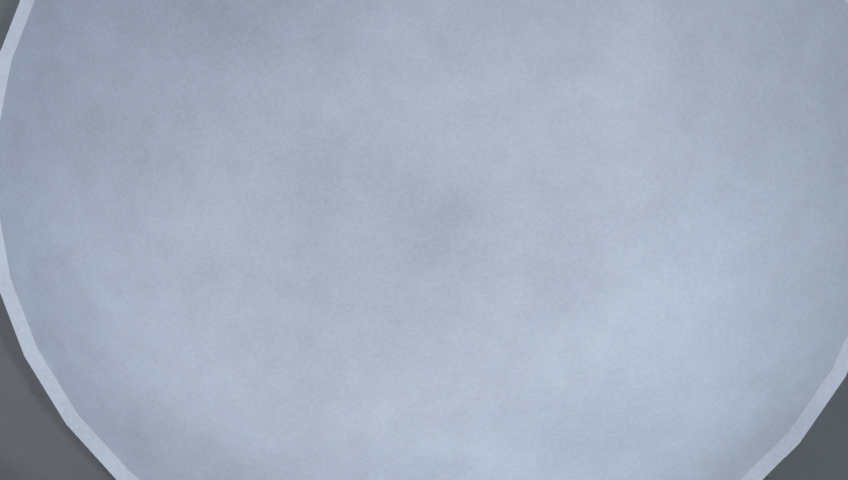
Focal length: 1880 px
Q1. Quick check: how far is the surface at (35, 116) from the surface at (14, 242)?
A. 3 centimetres B. 11 centimetres C. 2 centimetres D. 6 centimetres
A1. A

Q2. Quick check: how far is the surface at (233, 192) from the surface at (268, 65)?
A. 3 centimetres B. 7 centimetres
A2. A

Q3. Quick check: how far is the surface at (727, 203) from the surface at (52, 366)?
A. 16 centimetres B. 28 centimetres
A3. A

Q4. Which one is farther, camera-wise: the surface at (52, 366) or the surface at (233, 192)?
A. the surface at (233, 192) B. the surface at (52, 366)
A4. A

Q5. how far away is the surface at (732, 199) from the camera in this shot
A. 43 centimetres B. 21 centimetres C. 10 centimetres
A5. A

Q6. How far does the camera sit from the surface at (35, 116)?
A. 83 centimetres B. 41 centimetres
A6. B

Q7. Need depth of the surface at (268, 65) from the camera.
A. 45 centimetres B. 75 centimetres C. 125 centimetres
A7. A

